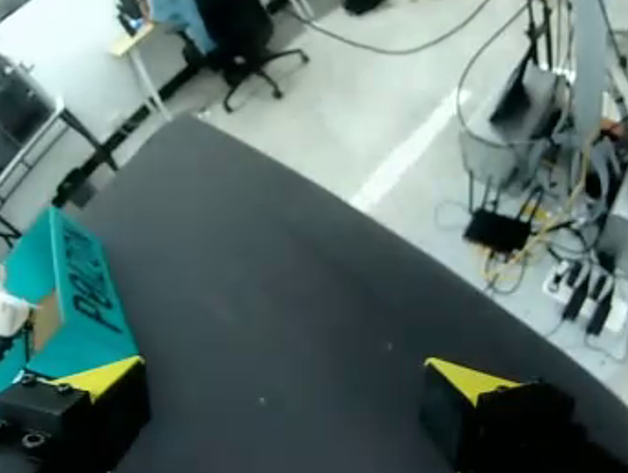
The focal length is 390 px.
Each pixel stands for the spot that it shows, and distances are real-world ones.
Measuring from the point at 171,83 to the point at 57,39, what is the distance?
1130 millimetres

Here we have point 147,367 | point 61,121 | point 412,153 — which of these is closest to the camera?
point 147,367

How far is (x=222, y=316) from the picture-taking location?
21.39 inches

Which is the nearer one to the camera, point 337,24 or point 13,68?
point 13,68

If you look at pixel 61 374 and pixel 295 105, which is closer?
pixel 61 374

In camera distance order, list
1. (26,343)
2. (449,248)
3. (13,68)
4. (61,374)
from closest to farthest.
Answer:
(61,374) → (26,343) → (449,248) → (13,68)

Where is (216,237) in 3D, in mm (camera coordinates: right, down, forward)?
(-165, 2, 644)

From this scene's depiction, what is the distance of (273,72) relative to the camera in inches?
101.28

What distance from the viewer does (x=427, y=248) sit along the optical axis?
4.013 ft

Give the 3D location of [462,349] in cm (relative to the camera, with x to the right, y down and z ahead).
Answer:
(16.1, 12.2, 38.5)

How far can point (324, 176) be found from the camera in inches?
68.75

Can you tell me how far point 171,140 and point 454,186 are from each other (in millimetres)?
953

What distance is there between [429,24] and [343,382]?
238.5 cm

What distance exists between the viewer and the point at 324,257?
0.529m

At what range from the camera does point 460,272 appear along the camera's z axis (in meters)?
1.119

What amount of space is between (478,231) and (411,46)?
1460 millimetres

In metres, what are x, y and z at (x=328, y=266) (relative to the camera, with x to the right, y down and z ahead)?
(0.020, 0.041, 0.518)

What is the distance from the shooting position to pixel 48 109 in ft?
7.047

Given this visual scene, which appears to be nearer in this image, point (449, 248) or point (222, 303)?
point (222, 303)

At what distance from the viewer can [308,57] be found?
8.051 ft

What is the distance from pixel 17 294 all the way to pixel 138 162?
480 millimetres

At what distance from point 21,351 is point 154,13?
2.125 meters

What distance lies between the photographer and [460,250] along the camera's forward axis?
3.803 feet
